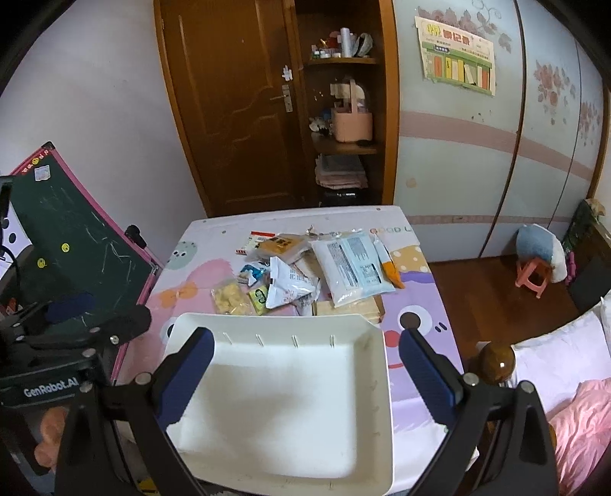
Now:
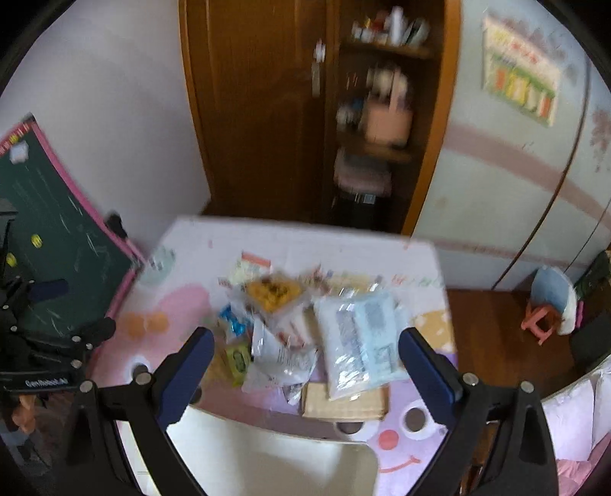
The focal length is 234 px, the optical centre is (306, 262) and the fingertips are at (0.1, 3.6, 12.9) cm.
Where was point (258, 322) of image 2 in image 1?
[272, 259]
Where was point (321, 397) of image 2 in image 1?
[329, 308]
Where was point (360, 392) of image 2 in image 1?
[358, 300]
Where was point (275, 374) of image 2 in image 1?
[289, 287]
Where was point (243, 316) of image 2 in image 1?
[259, 266]
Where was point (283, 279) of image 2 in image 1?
[286, 236]
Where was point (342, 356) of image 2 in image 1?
[337, 273]
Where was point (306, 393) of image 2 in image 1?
[316, 308]
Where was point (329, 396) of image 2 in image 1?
[334, 305]
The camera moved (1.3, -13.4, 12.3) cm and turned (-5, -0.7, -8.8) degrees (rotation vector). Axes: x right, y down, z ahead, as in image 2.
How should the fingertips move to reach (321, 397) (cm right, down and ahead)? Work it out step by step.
Match in image 1: (329, 308)
Lens distortion: too large to triangulate
Depth ≈ 28.5 cm
Right of the camera ≈ 2.2 cm
Down from the camera ≈ 18.6 cm
From the fingertips = (right, down, depth) - fingertips = (2.2, 18.6, 28.5) - (0.1, 3.6, 12.9) = (2.1, 15.0, 15.6) cm
Between the fingers? no
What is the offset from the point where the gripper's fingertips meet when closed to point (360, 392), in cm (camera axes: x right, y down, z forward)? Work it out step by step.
Match in image 1: (358, 300)
Lens distortion: too large to triangulate
Depth ≈ 28.9 cm
Right of the camera ≈ 7.7 cm
Down from the camera ≈ 18.5 cm
From the fingertips = (right, down, depth) - fingertips = (7.7, 18.5, 28.9) - (0.1, 3.6, 12.9) = (7.6, 14.9, 16.0) cm
Between the fingers? no
